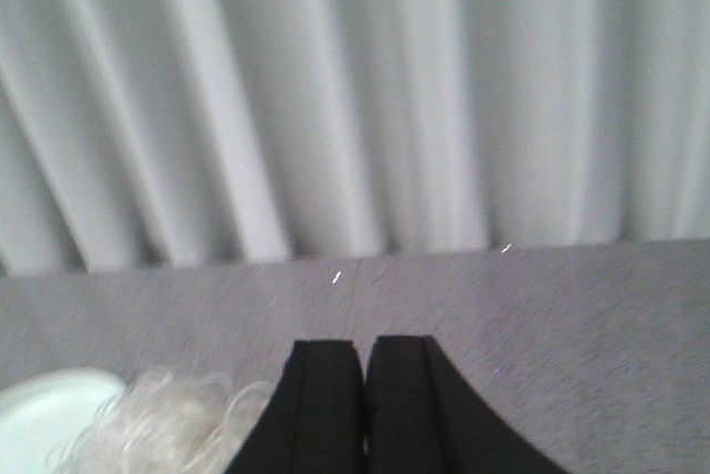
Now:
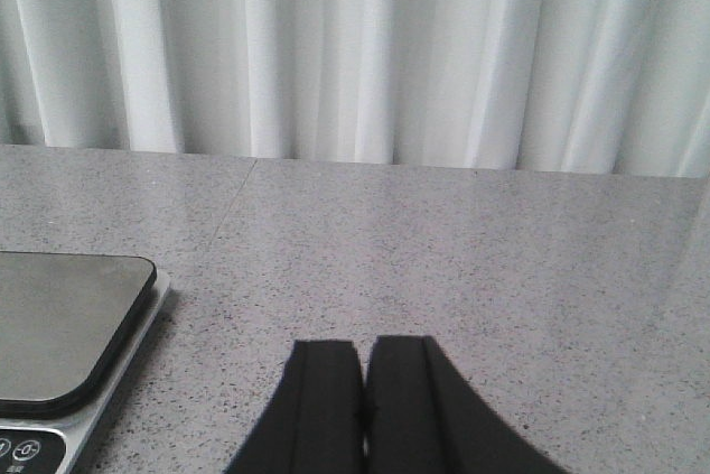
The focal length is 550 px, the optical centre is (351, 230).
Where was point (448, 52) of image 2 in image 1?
[538, 137]
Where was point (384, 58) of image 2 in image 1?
[474, 154]
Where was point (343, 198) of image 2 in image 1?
[450, 301]
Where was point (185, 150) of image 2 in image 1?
[294, 254]
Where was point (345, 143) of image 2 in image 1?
[442, 230]
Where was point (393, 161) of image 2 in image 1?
[493, 245]
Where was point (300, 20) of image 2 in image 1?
[388, 129]
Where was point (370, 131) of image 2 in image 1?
[466, 219]
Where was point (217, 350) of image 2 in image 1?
out of view
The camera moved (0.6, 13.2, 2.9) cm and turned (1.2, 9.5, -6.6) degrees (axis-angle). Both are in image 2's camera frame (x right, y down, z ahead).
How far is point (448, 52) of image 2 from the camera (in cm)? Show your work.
Match in image 1: (538, 137)
Lens distortion: small
Corrected for the turn = (538, 137) rotated by (-1.2, -9.5, 6.6) degrees = (449, 168)
Parallax in y = 168 - 52 = 116 px
Pixels from centre = 168 - 230 = -62 px
Depth = (focal length · move down - pixels from centre · move ahead) / parallax = (550 · 13.2 - (-62) · 2.9) / 116 = (7260 - (-179.8)) / 116 = 7439.8 / 116 = 64.1 cm
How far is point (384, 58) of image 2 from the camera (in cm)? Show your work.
Match in image 1: (474, 154)
Lens distortion: small
Corrected for the turn = (474, 154) rotated by (-1.2, -9.5, 6.6) degrees = (388, 176)
Parallax in y = 176 - 58 = 118 px
Pixels from centre = 176 - 230 = -54 px
Depth = (focal length · move down - pixels from centre · move ahead) / parallax = (550 · 13.2 - (-54) · 2.9) / 118 = (7260 - (-156.6)) / 118 = 7416.6 / 118 = 62.9 cm
